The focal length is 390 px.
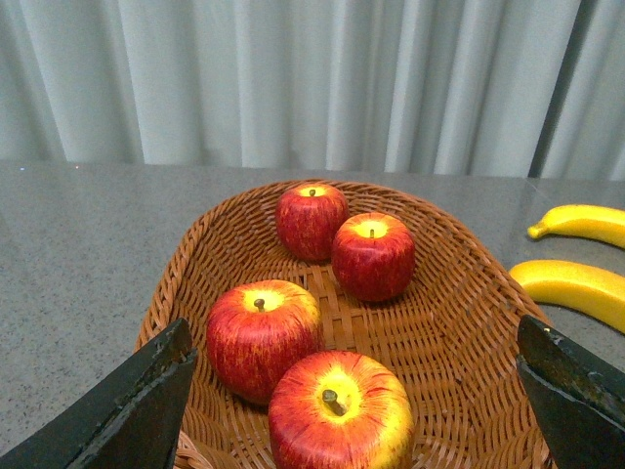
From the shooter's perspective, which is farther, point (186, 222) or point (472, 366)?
point (186, 222)

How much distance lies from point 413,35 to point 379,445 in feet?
1.836

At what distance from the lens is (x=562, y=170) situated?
65.5cm

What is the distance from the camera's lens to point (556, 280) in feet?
1.140

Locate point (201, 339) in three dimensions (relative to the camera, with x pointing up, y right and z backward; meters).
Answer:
(-0.068, -0.075, -0.265)

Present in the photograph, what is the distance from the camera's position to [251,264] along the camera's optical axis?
1.249ft

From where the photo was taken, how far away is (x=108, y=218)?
1.604ft

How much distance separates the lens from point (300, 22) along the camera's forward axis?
0.581 m

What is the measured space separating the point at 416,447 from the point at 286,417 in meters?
0.095

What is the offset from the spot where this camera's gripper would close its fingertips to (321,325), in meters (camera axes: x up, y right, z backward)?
(-0.030, -0.003, -0.131)

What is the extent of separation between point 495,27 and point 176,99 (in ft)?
1.627

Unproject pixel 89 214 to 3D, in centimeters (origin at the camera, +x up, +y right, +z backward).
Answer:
(3.3, -28.7, -49.9)

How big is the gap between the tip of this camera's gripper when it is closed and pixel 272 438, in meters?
0.101

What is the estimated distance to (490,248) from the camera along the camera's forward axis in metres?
0.445

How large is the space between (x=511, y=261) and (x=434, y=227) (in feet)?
0.419

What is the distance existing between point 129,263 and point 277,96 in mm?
357

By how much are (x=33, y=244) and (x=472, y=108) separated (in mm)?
629

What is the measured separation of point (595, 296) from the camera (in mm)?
334

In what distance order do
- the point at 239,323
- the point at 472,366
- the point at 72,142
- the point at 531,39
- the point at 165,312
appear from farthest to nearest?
the point at 72,142 > the point at 531,39 > the point at 472,366 > the point at 165,312 > the point at 239,323

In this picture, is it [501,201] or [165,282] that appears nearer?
[165,282]

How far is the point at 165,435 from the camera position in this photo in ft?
0.290

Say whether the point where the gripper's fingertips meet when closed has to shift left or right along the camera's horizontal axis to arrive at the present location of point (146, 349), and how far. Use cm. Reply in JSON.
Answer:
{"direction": "left", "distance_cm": 4.3}

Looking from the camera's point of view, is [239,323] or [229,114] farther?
[229,114]

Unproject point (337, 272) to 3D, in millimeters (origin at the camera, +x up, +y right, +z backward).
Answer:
(-26, 21, -322)

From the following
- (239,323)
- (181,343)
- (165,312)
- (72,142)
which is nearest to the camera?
(181,343)

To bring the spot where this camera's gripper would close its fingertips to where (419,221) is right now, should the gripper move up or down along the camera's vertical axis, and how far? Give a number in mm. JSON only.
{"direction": "up", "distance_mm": 40}

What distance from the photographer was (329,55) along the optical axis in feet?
1.931
